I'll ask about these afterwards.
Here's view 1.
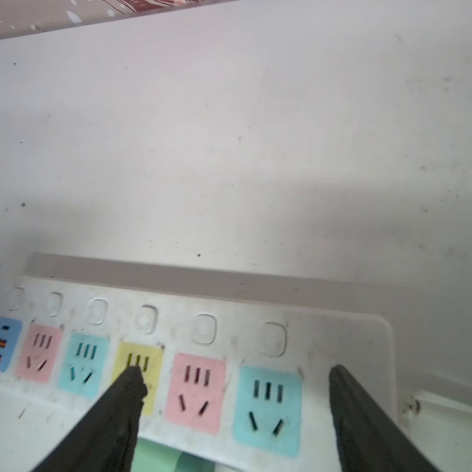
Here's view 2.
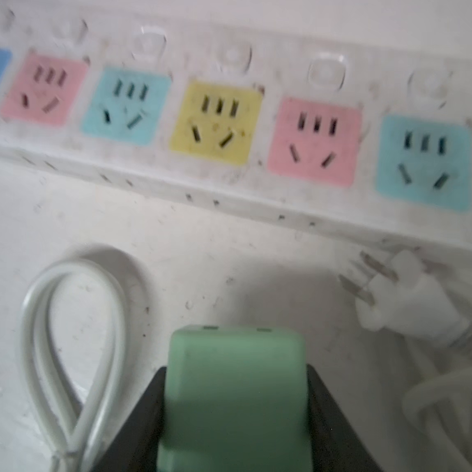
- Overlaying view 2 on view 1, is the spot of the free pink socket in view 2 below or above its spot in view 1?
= above
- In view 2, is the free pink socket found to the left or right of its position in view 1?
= right
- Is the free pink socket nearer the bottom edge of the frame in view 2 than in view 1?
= no
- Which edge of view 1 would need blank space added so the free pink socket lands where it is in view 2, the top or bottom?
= bottom
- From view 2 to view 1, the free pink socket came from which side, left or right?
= right
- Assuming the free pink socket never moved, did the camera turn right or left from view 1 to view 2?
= left
